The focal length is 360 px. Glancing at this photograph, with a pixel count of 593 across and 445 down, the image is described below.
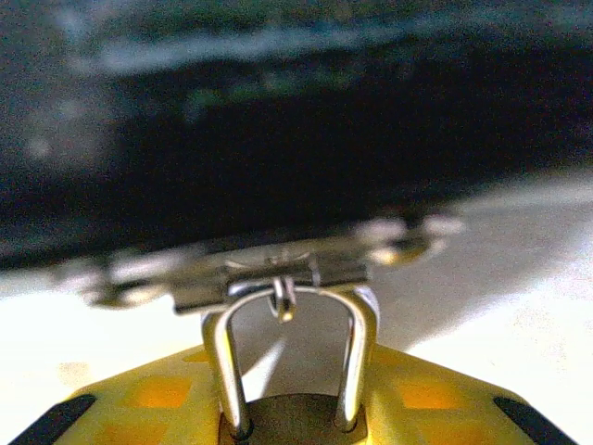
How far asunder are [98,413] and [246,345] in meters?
0.042

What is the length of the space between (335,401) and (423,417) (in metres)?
0.024

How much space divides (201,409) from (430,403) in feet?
0.144

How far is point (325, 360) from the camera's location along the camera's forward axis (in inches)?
3.77

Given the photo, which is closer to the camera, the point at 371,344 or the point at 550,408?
the point at 371,344

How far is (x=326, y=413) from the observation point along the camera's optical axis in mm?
76

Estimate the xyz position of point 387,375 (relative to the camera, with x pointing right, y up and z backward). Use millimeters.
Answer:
(19, -31, -72)

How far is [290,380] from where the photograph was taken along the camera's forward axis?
3.74 inches

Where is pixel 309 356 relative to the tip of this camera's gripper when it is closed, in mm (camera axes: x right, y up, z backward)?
(3, -1, -3)

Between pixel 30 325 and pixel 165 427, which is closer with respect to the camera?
pixel 165 427

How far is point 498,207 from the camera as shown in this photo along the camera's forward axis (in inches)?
4.03

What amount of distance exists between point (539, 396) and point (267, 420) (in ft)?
0.249

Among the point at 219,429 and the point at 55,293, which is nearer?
the point at 219,429

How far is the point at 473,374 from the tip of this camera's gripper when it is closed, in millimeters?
48

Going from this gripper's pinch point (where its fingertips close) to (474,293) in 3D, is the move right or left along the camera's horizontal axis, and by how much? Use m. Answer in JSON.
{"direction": "right", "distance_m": 0.048}

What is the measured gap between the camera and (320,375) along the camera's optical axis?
9.5 centimetres

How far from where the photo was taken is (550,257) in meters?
0.102

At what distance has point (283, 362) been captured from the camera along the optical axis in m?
0.095

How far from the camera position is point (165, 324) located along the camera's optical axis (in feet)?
0.312

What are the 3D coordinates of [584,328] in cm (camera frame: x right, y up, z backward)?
(8.1, -2.9, -10.0)

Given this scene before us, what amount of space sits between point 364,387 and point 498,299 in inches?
2.05

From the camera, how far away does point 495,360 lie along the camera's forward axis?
0.321 ft

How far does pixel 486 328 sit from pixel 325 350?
4.5 centimetres

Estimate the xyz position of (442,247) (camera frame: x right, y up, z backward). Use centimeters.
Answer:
(4.2, -0.7, -10.0)
